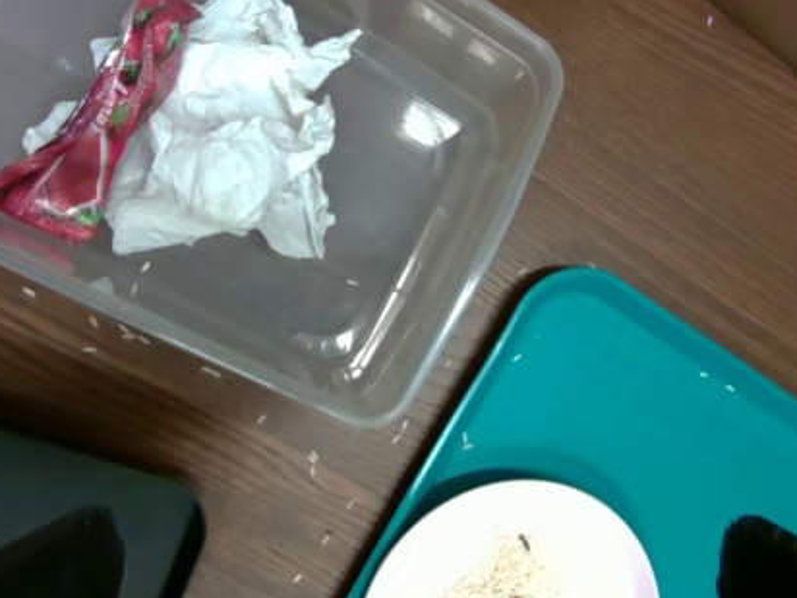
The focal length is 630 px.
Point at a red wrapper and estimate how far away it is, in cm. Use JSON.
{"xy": [49, 190], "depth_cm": 29.2}
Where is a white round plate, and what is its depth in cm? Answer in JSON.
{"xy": [544, 509], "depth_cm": 37.8}
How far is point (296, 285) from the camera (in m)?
0.349
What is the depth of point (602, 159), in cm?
39.4
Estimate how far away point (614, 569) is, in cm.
38.7
